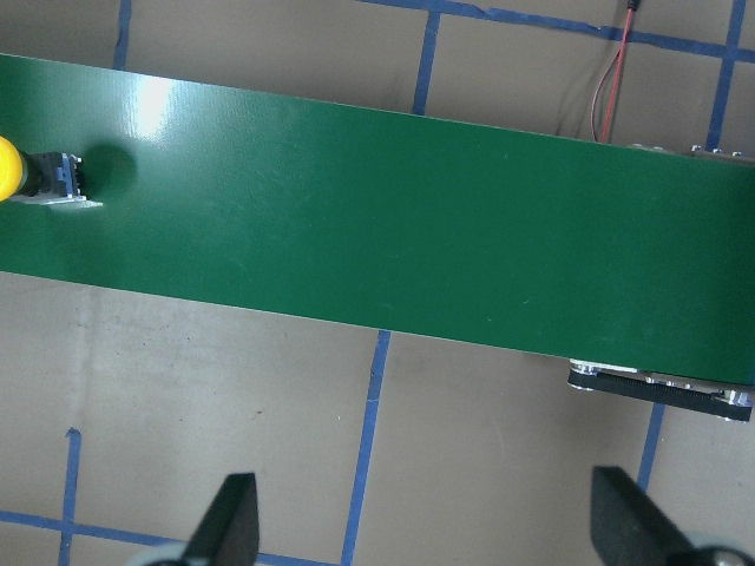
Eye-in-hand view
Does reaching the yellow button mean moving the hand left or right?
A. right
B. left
B
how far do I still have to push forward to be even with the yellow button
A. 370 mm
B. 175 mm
B
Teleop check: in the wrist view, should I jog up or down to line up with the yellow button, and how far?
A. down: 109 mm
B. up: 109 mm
B
